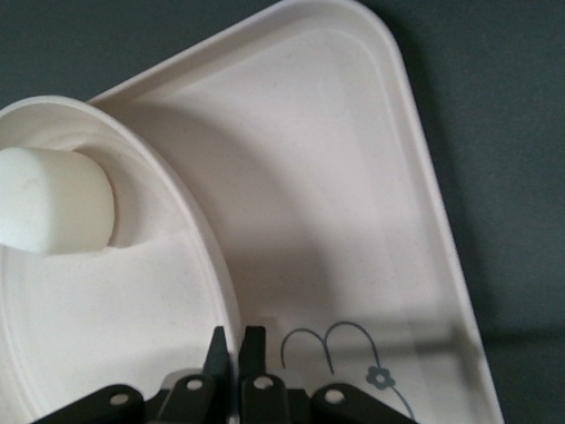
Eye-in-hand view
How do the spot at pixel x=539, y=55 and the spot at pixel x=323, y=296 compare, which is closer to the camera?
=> The spot at pixel x=539, y=55.
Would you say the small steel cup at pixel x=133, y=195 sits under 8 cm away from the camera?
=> Not in the image.
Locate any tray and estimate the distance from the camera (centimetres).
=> x=345, y=194, 17 cm
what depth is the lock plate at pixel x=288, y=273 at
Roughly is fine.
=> No lock plate in view.
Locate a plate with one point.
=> x=68, y=315
